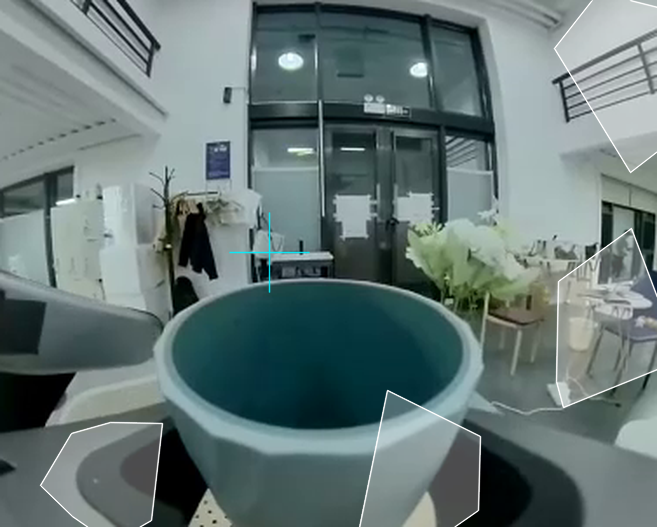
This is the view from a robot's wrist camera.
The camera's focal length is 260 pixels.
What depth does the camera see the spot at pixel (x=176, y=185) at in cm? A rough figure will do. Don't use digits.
Two hundred eighty-two centimetres.
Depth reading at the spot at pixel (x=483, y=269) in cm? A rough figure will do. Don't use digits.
Twenty-nine centimetres.
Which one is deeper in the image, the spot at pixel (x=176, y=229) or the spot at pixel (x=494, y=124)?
The spot at pixel (x=494, y=124).
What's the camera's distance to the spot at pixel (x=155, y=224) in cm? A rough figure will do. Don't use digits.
Two hundred seventy-nine centimetres.
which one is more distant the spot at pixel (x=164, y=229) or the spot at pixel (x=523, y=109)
The spot at pixel (x=523, y=109).
